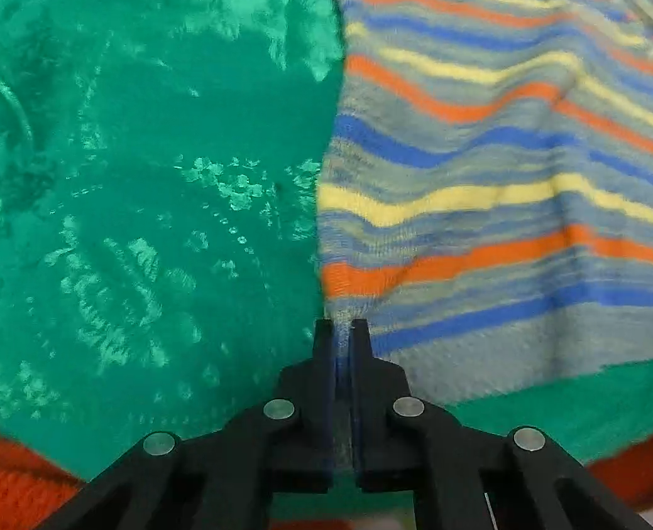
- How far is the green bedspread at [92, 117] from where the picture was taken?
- 13.0cm
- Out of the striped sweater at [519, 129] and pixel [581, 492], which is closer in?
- pixel [581, 492]
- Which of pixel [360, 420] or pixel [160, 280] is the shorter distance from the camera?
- pixel [360, 420]
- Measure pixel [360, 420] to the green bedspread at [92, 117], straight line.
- 14.9cm
